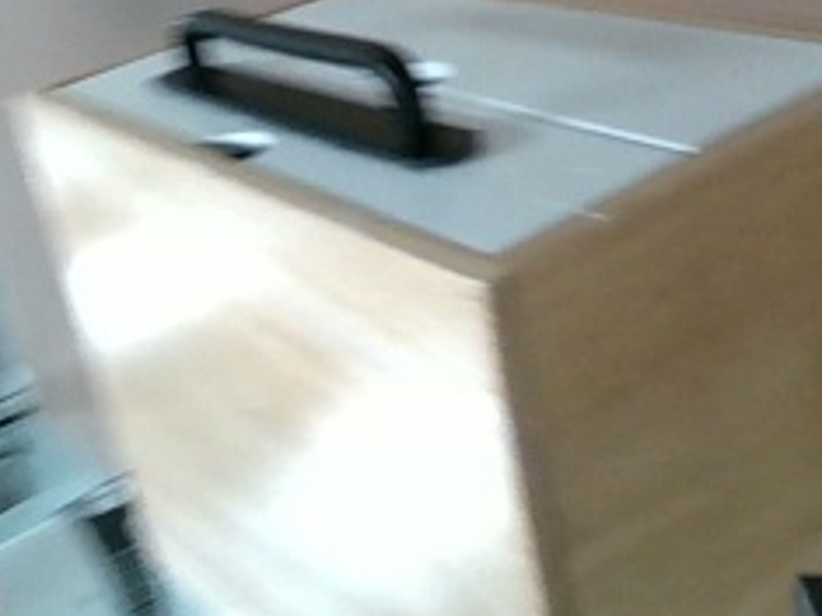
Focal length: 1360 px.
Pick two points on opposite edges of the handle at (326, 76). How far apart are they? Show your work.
Actual span ≈ 3.7 cm
Edges: (311, 132), (337, 37)
Apparent span = sqrt((337 - 311)^2 + (132 - 37)^2) = 98 px
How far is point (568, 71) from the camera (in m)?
0.51
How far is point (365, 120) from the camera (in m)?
0.47
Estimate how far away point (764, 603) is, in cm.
45.5
